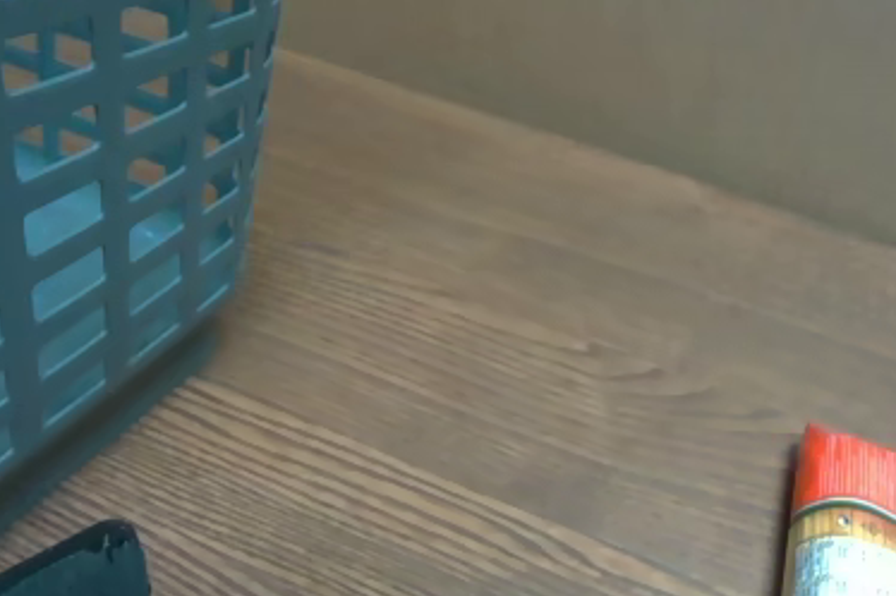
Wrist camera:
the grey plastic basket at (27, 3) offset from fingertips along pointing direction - 11.0 centimetres
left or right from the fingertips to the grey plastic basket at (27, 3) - left
